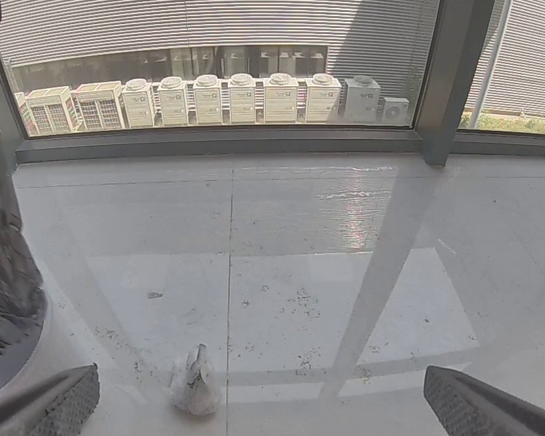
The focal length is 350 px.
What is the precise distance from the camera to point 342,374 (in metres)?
0.60

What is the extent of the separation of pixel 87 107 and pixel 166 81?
0.963 ft

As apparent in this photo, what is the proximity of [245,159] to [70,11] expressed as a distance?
27.95 inches

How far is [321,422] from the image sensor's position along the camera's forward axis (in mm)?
535

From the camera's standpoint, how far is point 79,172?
3.340 feet

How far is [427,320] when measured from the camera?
0.68 metres

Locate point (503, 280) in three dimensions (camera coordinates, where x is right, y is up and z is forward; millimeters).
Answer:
(558, -155, 745)

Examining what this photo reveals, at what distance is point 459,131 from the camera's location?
44.61 inches

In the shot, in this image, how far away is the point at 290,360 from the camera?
0.62 metres

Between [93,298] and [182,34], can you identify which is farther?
[182,34]

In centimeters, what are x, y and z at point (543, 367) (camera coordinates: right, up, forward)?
(55.9, -31.1, 57.7)

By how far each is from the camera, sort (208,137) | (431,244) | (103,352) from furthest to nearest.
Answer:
(208,137), (431,244), (103,352)

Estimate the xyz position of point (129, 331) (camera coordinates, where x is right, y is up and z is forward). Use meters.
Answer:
(-0.285, -0.230, 0.650)

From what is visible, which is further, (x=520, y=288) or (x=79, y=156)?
(x=79, y=156)

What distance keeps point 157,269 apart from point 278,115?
0.63 metres

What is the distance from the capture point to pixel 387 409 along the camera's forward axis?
0.55m

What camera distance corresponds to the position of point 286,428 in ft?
1.73

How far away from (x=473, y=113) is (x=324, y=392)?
106.1cm

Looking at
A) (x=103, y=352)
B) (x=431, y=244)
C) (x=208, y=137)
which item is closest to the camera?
(x=103, y=352)

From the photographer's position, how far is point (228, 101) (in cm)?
106.2

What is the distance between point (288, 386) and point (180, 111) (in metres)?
0.87

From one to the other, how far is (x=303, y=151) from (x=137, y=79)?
0.58 metres

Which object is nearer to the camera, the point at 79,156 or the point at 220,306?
the point at 220,306
